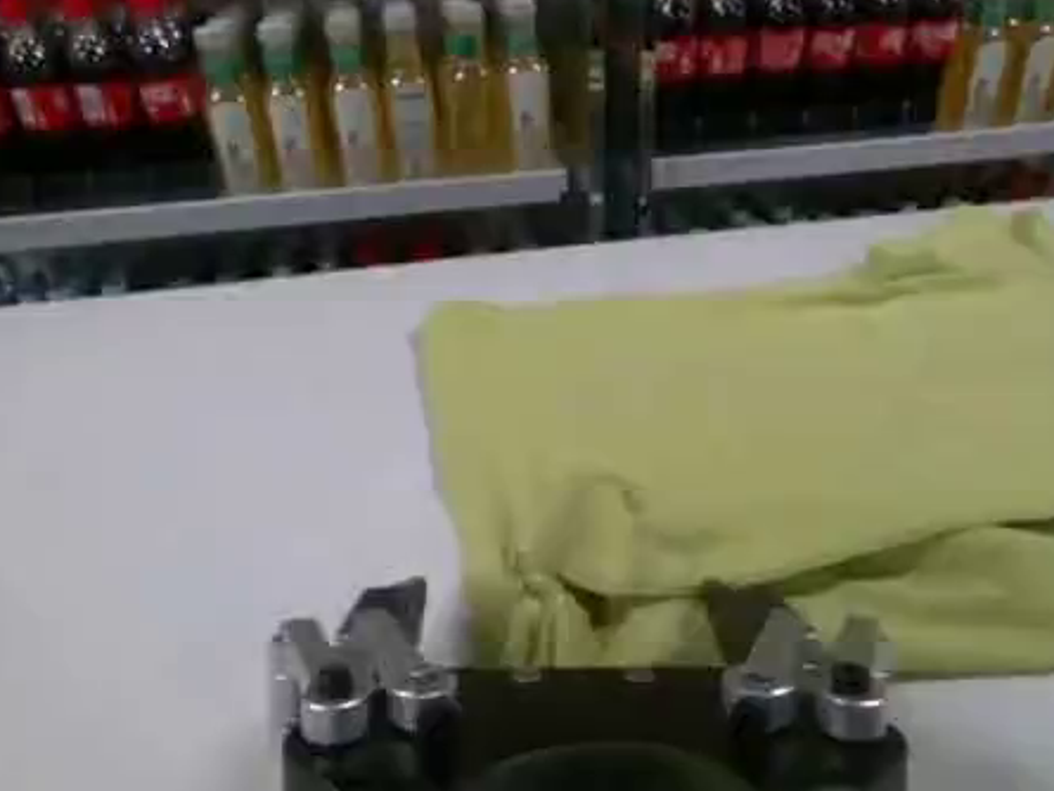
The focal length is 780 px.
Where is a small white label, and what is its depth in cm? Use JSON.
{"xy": [226, 112], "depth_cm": 93.1}
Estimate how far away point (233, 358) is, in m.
0.412
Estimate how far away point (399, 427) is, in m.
0.341
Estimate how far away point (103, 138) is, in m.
0.928
